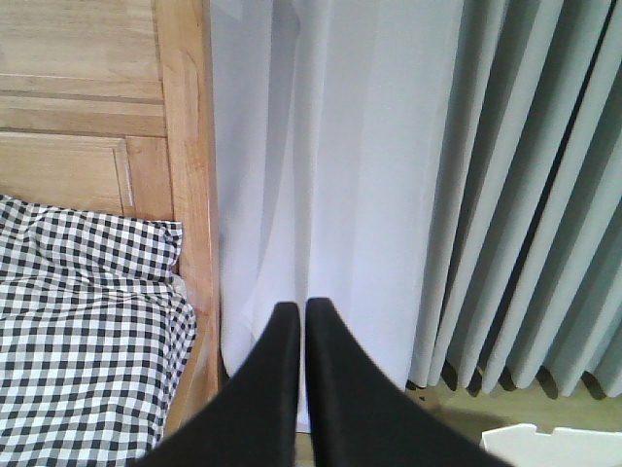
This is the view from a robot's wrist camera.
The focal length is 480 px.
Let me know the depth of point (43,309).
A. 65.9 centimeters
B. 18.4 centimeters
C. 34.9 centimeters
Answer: A. 65.9 centimeters
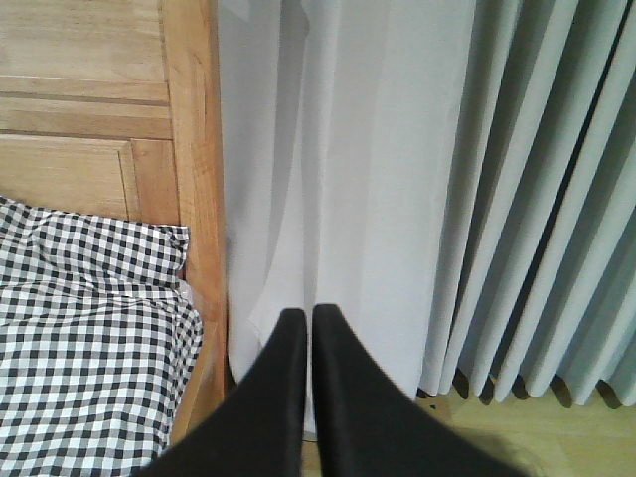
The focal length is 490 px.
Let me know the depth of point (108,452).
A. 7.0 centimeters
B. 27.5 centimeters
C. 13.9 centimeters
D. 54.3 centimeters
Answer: D. 54.3 centimeters
